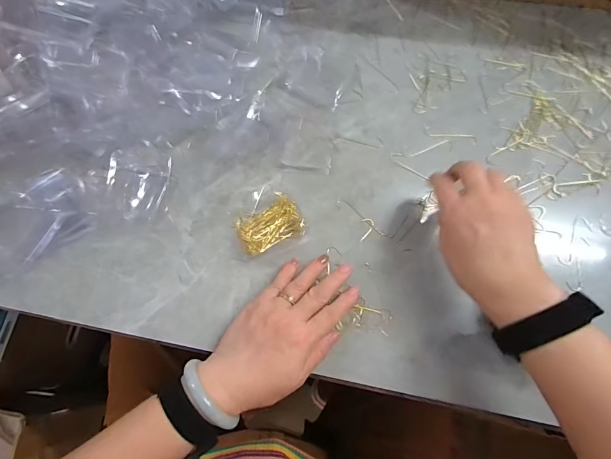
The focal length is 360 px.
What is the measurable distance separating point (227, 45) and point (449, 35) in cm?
32.0

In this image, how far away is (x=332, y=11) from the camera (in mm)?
516

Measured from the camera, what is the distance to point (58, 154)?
387 millimetres

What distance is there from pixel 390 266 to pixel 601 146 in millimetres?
322

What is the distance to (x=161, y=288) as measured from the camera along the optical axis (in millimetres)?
362

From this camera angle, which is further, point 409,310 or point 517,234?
point 409,310

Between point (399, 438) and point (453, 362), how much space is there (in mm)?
194

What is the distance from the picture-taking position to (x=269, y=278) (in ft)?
1.23

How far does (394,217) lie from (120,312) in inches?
12.23

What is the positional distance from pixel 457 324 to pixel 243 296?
0.717ft

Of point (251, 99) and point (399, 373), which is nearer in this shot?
point (399, 373)

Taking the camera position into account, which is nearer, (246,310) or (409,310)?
(246,310)

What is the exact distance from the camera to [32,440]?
58.8 centimetres

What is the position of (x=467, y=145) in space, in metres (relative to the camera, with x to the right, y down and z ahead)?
(0.195, -0.104, 0.462)

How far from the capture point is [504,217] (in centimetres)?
32.5

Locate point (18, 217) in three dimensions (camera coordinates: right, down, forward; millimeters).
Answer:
(-314, -13, 356)

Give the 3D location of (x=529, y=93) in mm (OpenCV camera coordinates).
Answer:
(289, -179, 501)

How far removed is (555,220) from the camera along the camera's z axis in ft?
1.43

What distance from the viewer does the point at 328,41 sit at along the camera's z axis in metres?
0.50

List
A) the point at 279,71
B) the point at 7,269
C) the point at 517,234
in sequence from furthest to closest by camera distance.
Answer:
1. the point at 279,71
2. the point at 7,269
3. the point at 517,234

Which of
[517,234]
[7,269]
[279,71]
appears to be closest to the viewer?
[517,234]

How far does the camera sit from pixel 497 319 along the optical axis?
30.7 cm

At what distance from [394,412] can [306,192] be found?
0.32 m
